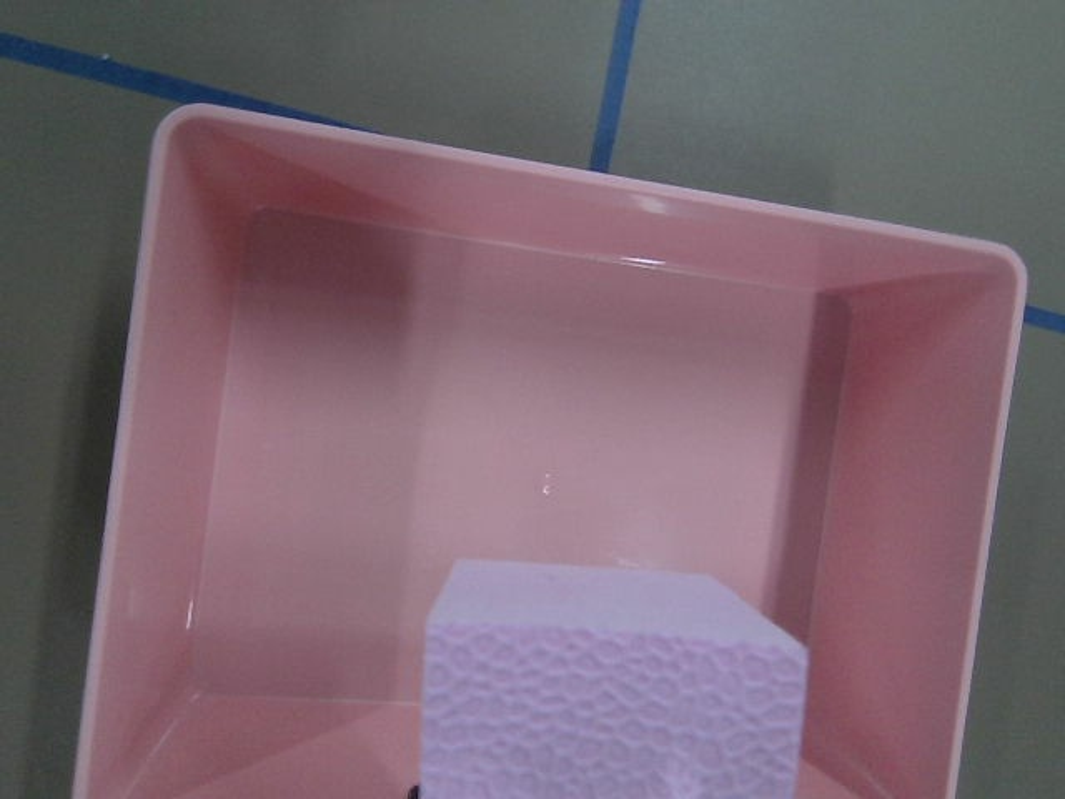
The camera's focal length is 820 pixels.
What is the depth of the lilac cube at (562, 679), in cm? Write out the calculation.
True size ~ 6.2 cm
Endpoints: (425, 679), (804, 679)
Size in pixels = 804 - 425 = 379 px
Depth = focal length * true size / size in pixels = 820 * 6.2 / 379 = 13.4 cm
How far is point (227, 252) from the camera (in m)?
0.341
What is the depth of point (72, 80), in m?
0.349
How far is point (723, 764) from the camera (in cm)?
13.3
